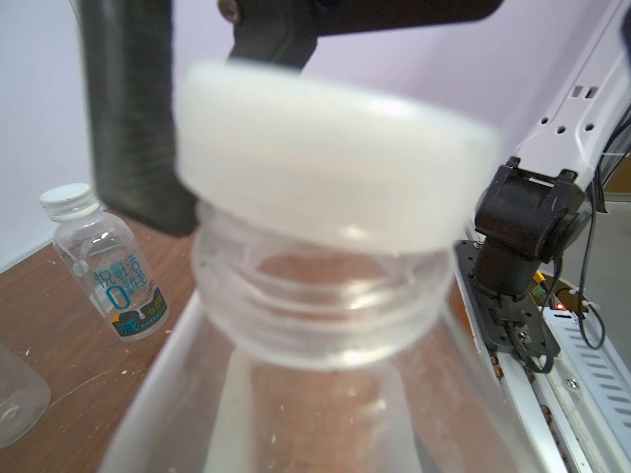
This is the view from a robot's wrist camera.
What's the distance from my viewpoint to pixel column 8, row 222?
43.4 centimetres
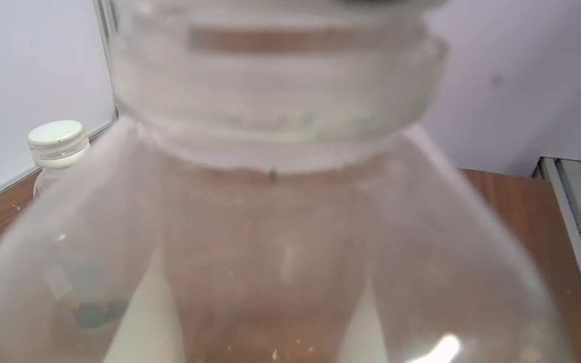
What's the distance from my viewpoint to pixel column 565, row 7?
48.8 centimetres
